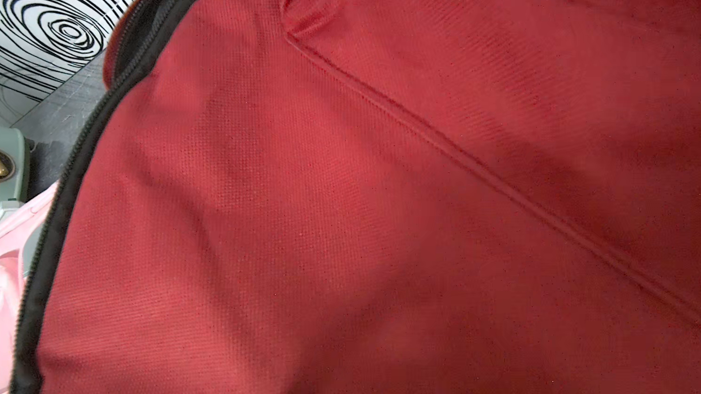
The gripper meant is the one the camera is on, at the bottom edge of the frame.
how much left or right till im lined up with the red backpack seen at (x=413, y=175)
My estimate is 14 millimeters to the right.
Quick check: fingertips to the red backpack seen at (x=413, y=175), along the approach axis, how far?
Looks like 34 millimeters.
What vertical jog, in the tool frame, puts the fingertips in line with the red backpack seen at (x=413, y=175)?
Shift 52 millimeters up.
